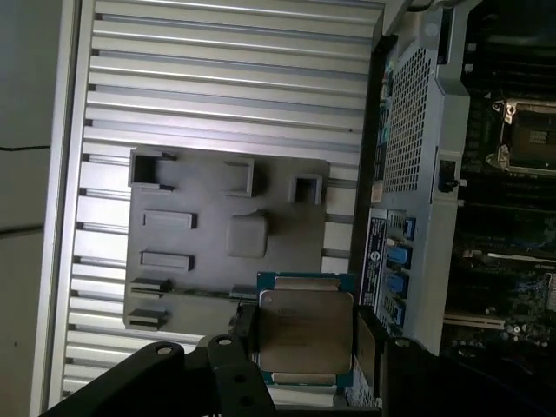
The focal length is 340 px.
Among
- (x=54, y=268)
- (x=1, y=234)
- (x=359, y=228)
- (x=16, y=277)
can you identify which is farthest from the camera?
(x=16, y=277)

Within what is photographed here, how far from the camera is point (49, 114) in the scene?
1.227 m

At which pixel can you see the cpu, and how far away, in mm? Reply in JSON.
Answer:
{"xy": [305, 331], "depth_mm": 156}

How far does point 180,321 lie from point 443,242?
11.64 inches

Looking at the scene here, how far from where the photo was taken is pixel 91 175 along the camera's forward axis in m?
0.391

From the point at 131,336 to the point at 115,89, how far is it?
287 millimetres

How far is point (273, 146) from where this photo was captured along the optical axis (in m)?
0.383

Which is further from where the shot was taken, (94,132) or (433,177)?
(94,132)

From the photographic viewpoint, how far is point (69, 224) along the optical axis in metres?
0.393

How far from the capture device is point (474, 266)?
361 millimetres

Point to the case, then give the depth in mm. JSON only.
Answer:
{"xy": [416, 174], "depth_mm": 240}

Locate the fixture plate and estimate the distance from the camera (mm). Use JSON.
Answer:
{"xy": [200, 195], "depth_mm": 381}

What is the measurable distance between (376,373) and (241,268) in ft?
0.898

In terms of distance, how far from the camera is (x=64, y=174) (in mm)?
395

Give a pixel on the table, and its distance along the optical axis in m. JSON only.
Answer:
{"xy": [218, 78], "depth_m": 0.382}

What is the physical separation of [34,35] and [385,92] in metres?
1.419

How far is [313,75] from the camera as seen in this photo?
1.241ft

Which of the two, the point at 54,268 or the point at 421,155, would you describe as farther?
the point at 54,268

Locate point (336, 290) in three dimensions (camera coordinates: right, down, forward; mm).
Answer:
(27, 36, 157)

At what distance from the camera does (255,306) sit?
154mm

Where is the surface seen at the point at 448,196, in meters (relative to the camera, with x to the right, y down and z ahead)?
(0.105, -0.010, 0.211)
